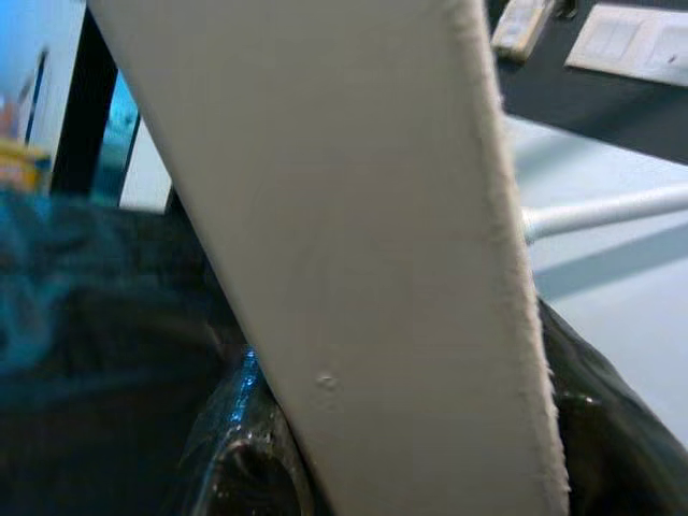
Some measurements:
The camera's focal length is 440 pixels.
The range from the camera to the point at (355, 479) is 2.6 inches.
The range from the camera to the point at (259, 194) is 2.3 inches.
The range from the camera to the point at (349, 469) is 2.6 inches.
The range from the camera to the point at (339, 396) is 2.5 inches.
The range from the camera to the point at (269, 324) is 2.5 inches.
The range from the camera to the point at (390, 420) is 2.5 inches.
